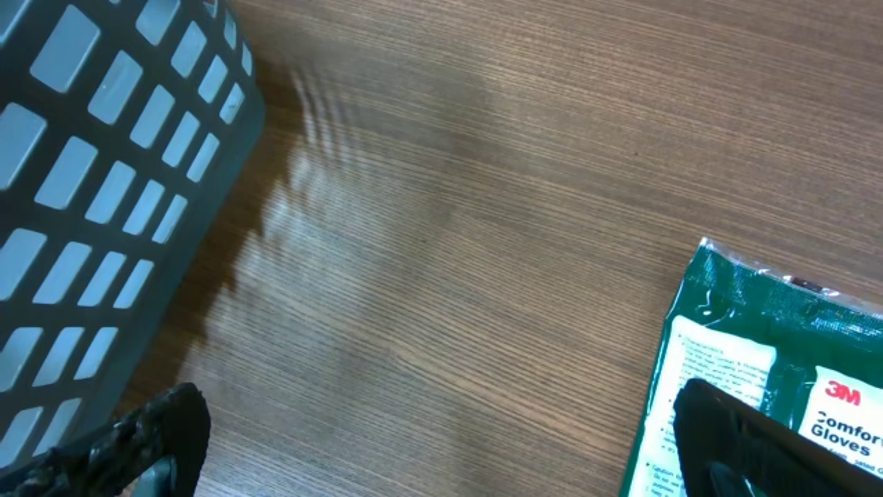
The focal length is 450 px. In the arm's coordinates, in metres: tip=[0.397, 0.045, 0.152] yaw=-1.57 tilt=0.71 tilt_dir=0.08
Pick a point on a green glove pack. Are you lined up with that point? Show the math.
Green glove pack: pixel (767, 336)
Spot straight below the gripper: (460, 381)
Offset right in the picture ≈ 0.164 m
Offset up in the picture ≈ 0.025 m
Picture right, in the arm's axes = (cos(yaw), sin(yaw)) = (cos(-1.57), sin(-1.57)) = (0.001, -1.000)
Picture up, in the arm's axes = (-sin(yaw), cos(yaw)) = (1.000, 0.001)
Move = offset right × picture right + offset up × picture up = 0.164 × (0.001, -1.000) + 0.025 × (1.000, 0.001) = (0.025, -0.164) m
Target = tip + move = (0.397, 0.045) + (0.025, -0.164) = (0.422, -0.119) m
Distance to move = √(0.025² + (-0.164)²) = 0.166 m
Lined up (within 0.02 m)? 0.166 ≥ 0.02, so no
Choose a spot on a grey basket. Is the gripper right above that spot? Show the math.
Grey basket: pixel (133, 104)
Spot straight below the gripper: (460, 381)
Offset right in the picture ≈ -0.130 m
Offset up in the picture ≈ 0.111 m
Picture right, in the arm's axes = (cos(yaw), sin(yaw)) = (cos(-1.57), sin(-1.57)) = (0.001, -1.000)
Picture up, in the arm's axes = (-sin(yaw), cos(yaw)) = (1.000, 0.001)
Move = offset right × picture right + offset up × picture up = -0.130 × (0.001, -1.000) + 0.111 × (1.000, 0.001) = (0.111, 0.130) m
Target = tip + move = (0.397, 0.045) + (0.111, 0.130) = (0.508, 0.175) m
Distance to move = √(0.111² + 0.130²) = 0.171 m
Lined up (within 0.02 m)? 0.171 ≥ 0.02, so no
